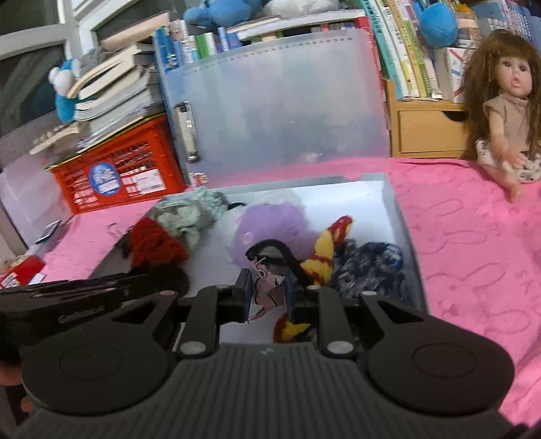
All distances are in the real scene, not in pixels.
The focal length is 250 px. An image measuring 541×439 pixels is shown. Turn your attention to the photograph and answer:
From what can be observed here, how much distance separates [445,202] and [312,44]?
274mm

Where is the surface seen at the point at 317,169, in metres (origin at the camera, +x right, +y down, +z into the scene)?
(0.072, -0.066, 0.356)

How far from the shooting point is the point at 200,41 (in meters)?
0.32

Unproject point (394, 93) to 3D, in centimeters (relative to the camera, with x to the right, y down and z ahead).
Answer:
(19.0, -18.3, 31.2)

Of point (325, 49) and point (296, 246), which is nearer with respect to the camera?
point (296, 246)

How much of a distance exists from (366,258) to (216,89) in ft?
1.04

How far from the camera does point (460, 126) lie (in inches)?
11.79

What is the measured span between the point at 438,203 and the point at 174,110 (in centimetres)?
38.7

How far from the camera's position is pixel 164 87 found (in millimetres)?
346

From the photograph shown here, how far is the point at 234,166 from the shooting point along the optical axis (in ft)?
1.26

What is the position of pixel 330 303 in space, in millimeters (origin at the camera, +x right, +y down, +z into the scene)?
(23, 32, 85)

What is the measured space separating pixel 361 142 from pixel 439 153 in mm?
140

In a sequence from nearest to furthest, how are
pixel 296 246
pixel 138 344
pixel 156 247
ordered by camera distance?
pixel 138 344, pixel 296 246, pixel 156 247

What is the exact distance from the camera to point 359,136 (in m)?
0.34

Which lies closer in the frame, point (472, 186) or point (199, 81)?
point (472, 186)

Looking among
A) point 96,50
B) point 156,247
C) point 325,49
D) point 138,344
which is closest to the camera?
point 138,344

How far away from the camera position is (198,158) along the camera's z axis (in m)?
0.38

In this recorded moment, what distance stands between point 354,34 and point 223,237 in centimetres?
32.5

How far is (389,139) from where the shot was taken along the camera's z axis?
0.34m

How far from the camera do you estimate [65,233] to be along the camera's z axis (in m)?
0.42

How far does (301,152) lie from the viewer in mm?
368

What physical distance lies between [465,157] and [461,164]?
0.05 metres

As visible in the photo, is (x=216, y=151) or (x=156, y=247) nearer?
(x=156, y=247)
